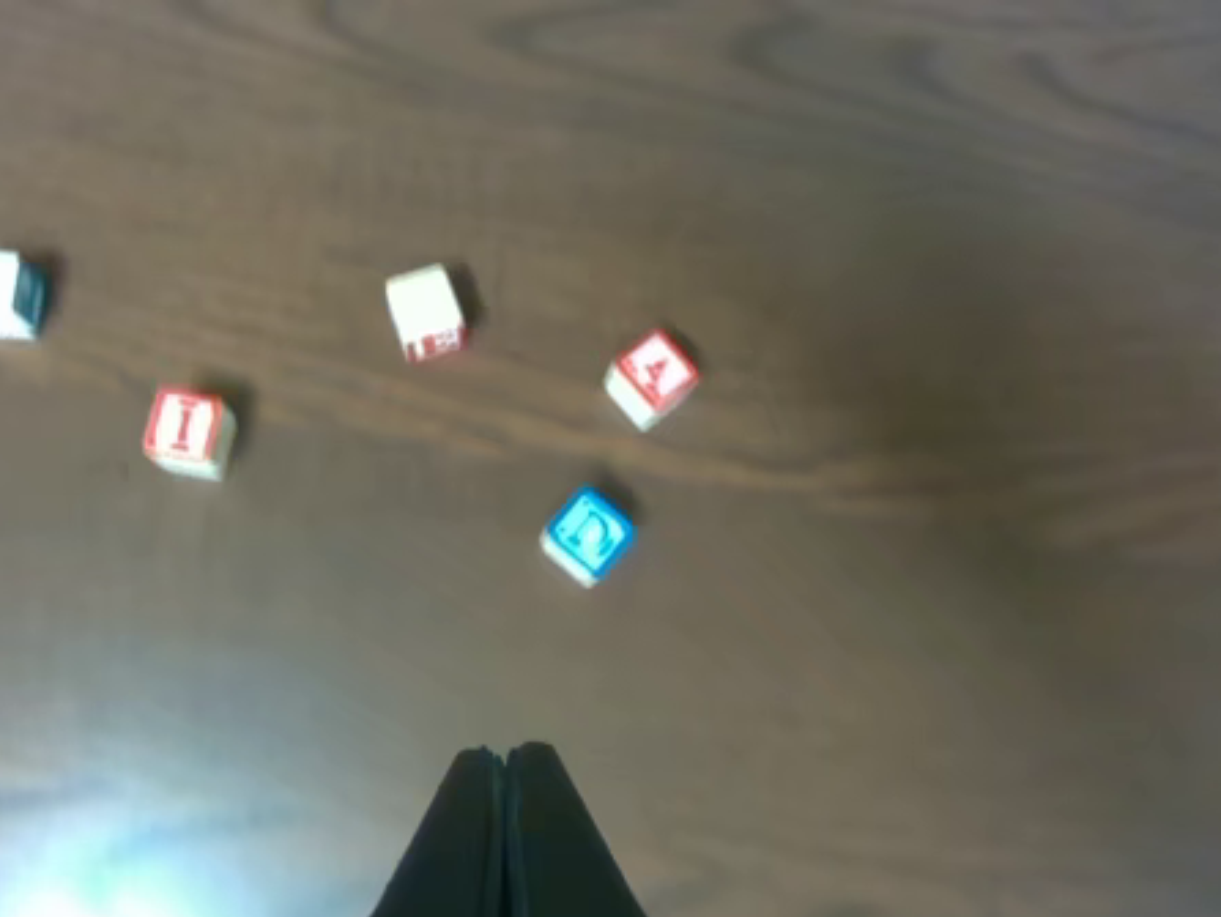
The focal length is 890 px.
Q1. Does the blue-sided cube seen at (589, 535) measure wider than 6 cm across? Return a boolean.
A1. false

